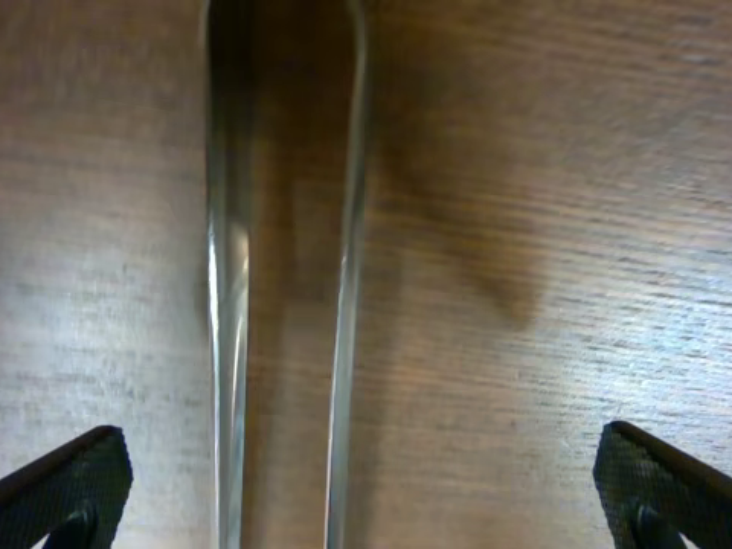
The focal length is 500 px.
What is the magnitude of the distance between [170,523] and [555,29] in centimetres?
15.6

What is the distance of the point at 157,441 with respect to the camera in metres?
0.127

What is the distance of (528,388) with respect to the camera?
0.116 m

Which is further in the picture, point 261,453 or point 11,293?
point 261,453

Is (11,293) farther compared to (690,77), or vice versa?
(11,293)

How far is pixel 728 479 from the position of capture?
0.069m

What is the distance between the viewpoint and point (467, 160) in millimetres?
90

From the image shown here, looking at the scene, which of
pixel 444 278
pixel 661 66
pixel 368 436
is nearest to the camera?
pixel 661 66

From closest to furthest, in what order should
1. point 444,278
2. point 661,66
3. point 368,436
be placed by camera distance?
point 661,66 → point 444,278 → point 368,436

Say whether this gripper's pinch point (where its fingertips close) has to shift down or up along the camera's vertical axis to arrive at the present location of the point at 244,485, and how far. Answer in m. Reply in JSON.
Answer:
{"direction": "down", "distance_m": 0.024}

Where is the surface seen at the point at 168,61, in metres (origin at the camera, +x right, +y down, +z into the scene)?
(-0.033, -0.036, 0.083)

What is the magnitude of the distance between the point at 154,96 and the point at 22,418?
0.302ft

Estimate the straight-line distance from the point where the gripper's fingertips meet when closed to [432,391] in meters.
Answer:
0.028

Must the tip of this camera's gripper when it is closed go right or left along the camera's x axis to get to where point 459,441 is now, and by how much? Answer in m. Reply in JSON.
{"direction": "right", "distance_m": 0.025}

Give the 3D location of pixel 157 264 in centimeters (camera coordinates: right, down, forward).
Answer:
(-4.3, -0.2, 10.1)

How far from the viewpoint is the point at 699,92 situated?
8.4 cm

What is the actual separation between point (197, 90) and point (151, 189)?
0.021 meters

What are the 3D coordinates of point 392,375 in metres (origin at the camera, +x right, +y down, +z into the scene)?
(0.006, 0.024, 0.115)

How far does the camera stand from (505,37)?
80 mm

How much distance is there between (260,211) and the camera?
0.313 feet

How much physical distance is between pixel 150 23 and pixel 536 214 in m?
0.075

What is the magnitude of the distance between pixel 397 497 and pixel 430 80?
0.356 ft

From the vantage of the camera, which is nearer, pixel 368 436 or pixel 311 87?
pixel 311 87

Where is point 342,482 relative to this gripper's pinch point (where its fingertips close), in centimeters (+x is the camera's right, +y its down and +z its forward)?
(-0.5, 2.2, 3.8)

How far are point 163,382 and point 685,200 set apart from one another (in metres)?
0.118

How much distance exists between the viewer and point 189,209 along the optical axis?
0.095 metres

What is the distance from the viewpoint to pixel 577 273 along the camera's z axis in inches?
3.98
